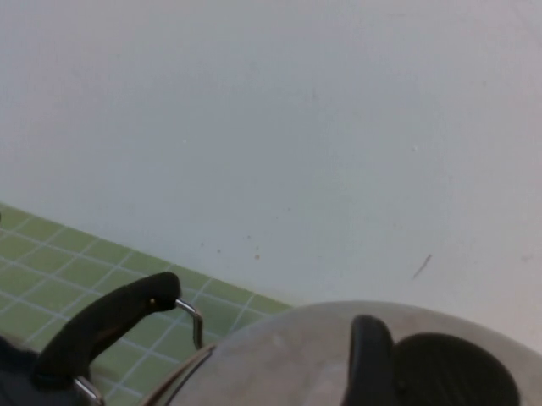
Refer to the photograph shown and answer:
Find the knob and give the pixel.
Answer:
[457,375]

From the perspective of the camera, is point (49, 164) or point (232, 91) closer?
point (232, 91)

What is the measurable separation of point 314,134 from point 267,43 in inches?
3.03

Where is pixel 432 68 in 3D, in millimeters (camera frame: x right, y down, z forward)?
(104, -93, 330)

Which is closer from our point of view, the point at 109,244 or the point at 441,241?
the point at 441,241

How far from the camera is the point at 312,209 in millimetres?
439

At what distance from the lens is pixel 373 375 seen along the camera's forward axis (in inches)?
3.51

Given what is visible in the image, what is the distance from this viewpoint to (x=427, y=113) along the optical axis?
0.348 metres

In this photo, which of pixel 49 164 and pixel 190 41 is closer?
pixel 190 41

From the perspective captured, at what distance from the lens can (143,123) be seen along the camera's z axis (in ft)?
1.539

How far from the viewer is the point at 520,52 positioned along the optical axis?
302mm

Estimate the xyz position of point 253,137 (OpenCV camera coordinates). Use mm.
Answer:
(-13, -64, 426)

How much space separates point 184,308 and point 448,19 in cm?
29.8

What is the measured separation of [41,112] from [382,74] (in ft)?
1.129

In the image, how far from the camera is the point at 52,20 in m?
0.444

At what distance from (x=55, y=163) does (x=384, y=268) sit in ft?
1.182

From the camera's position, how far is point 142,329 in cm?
42.0

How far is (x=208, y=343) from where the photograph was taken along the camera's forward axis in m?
0.412
